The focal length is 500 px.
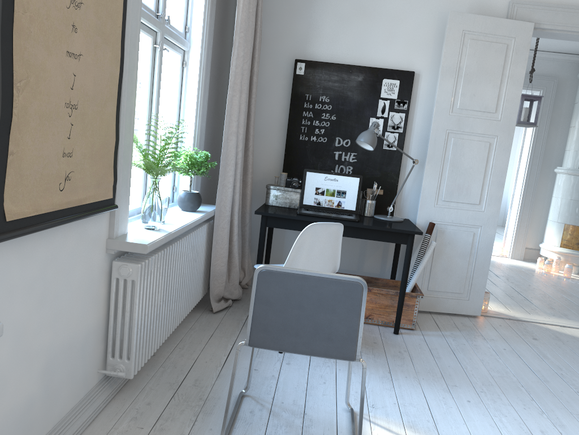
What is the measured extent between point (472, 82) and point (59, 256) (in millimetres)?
3249

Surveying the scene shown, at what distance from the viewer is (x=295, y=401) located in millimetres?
2475

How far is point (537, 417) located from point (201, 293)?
216 centimetres

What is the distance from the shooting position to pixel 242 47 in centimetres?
330

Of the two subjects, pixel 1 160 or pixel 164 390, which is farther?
pixel 164 390

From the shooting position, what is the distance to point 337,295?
186 cm

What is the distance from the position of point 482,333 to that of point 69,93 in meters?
3.31

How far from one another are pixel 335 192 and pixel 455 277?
1.25 metres

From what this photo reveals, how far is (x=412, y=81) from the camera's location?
3.95 meters

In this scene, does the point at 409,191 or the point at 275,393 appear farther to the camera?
the point at 409,191

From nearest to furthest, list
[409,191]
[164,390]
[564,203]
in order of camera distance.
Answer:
[164,390]
[409,191]
[564,203]

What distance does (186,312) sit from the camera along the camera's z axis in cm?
315

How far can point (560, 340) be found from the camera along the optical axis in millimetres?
3865

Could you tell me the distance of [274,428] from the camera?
2.22 metres

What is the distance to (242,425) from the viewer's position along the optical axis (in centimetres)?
222

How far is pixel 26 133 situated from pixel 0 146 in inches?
4.5

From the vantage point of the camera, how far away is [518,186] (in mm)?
7100

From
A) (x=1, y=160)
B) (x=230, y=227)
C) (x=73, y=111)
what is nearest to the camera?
(x=1, y=160)

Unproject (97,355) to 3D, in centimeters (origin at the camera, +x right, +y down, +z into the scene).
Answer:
(-85, 57, 223)

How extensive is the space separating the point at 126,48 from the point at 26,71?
74 centimetres

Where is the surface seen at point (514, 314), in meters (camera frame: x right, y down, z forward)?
(1.96, 0.76, 4.37)

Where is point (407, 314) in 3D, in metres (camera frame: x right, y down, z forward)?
(0.86, 0.64, 3.68)
